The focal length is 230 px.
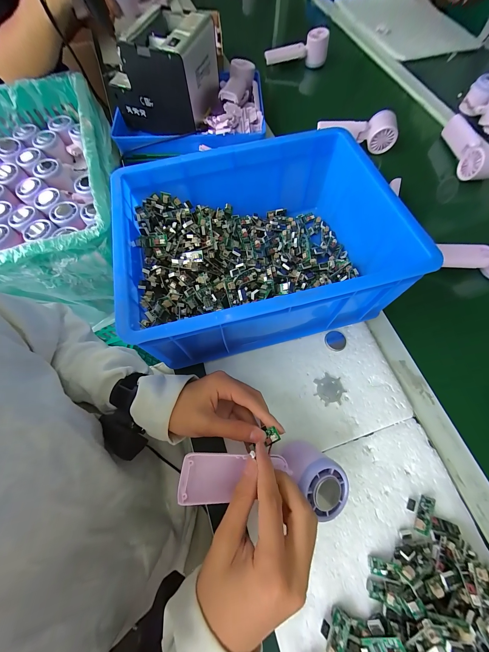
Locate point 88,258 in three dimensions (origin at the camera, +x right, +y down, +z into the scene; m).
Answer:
(-0.258, -0.111, 0.381)

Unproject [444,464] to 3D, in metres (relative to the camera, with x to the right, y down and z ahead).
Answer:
(0.252, 0.175, 0.290)

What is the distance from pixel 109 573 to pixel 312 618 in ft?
0.698

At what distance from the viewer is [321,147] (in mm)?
330

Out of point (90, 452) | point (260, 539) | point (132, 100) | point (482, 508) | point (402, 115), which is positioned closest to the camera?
point (260, 539)

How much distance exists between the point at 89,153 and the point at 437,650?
763 mm

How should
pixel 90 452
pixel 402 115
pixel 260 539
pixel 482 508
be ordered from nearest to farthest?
pixel 260 539
pixel 90 452
pixel 482 508
pixel 402 115

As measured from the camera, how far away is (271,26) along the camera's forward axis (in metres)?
1.008

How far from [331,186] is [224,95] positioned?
0.978 ft

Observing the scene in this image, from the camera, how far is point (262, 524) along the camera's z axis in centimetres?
18.1

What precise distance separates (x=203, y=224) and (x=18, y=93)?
558 mm

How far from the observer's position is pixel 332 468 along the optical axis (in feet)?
0.758

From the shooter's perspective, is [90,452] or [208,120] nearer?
[90,452]

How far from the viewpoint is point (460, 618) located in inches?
8.47

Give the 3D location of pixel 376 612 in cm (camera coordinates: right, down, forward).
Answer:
(13.4, 29.1, 23.3)

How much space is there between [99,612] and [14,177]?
0.700m

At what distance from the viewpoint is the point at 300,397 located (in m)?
0.313

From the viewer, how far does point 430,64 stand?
0.655m

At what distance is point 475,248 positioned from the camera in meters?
0.376

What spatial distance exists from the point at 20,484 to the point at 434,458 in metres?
0.421

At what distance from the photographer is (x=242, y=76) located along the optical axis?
48.5 cm

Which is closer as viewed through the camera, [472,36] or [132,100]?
[132,100]

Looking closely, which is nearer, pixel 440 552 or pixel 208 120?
pixel 440 552
